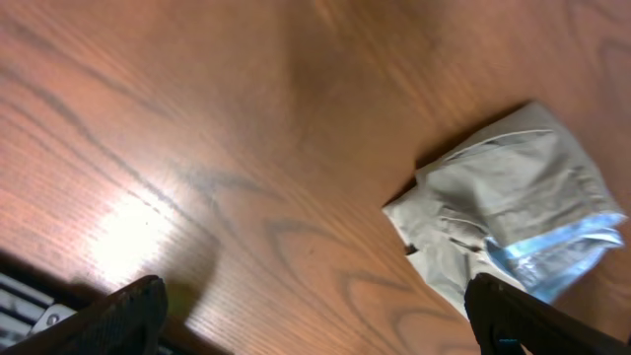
the cloth how wide roughly 0.216 m
I want to know how far the cloth is from the camera. roughly 0.332 m
